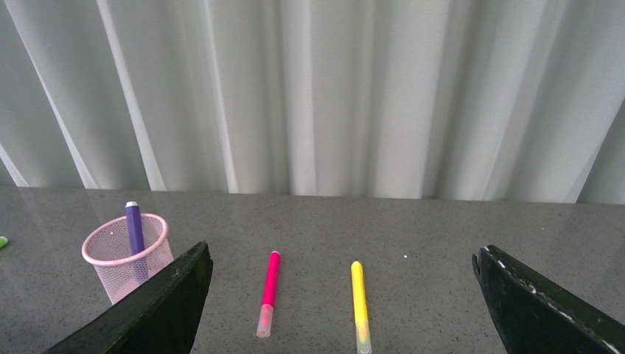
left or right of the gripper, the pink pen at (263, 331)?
left
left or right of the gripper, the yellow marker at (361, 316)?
right
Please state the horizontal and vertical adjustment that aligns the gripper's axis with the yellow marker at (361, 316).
right by 5.1 centimetres and down by 26.1 centimetres
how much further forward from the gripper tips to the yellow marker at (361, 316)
about 18.4 centimetres
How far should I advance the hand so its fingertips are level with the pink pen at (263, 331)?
about 16.9 centimetres
